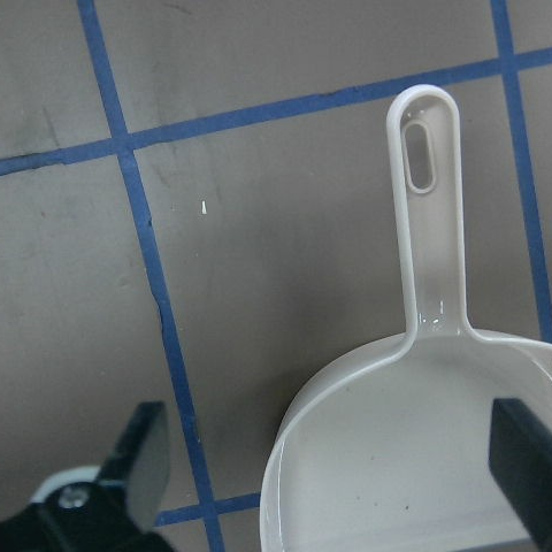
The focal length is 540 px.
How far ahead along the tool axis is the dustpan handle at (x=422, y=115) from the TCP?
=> 7.6 in.
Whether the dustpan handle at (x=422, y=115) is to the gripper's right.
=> Yep.
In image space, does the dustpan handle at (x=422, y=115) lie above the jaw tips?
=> Yep.
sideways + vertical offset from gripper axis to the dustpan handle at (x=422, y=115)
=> 2.6 in to the right, 3.9 in up.
